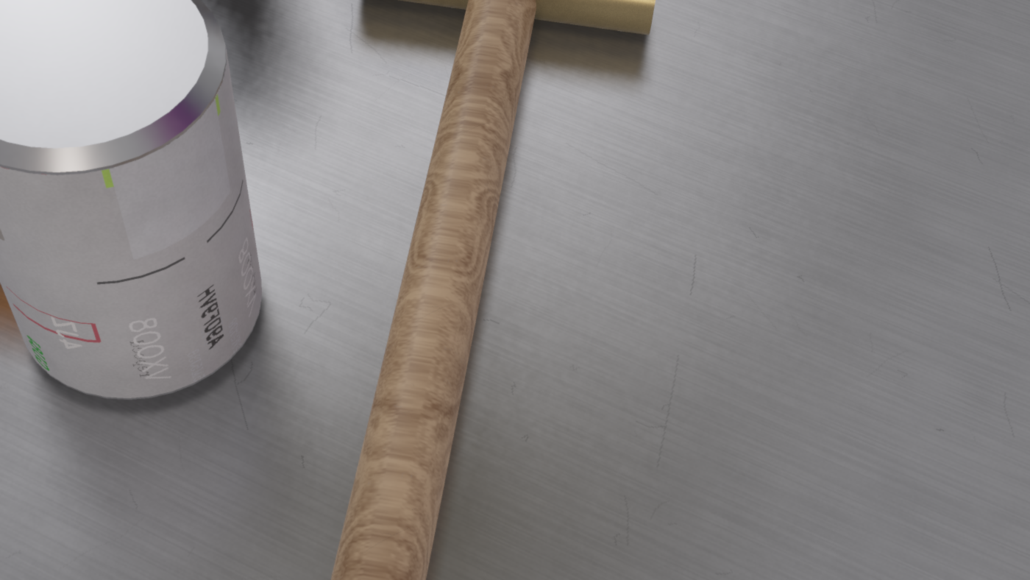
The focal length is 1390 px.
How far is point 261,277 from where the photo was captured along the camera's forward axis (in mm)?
446

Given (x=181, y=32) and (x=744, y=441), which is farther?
(x=744, y=441)

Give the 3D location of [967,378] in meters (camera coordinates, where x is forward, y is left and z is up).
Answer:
(0.438, -0.142, -0.028)

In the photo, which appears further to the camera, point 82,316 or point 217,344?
point 217,344

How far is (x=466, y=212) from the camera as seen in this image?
17.11 inches

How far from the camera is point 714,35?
20.64 inches

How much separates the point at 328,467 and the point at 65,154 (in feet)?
0.411

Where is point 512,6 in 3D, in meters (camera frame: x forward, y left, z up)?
(0.492, 0.001, 0.100)

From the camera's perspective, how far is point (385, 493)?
1.227 ft

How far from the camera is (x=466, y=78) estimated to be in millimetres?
470

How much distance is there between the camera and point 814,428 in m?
0.424

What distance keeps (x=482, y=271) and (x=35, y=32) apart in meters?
0.149

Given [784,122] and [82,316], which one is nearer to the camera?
[82,316]

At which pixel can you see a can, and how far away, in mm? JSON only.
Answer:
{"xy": [123, 194], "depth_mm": 341}

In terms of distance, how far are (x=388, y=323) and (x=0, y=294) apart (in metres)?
0.122

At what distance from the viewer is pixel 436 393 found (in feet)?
1.298

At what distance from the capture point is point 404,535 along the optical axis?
0.369 metres

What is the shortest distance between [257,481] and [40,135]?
0.123m
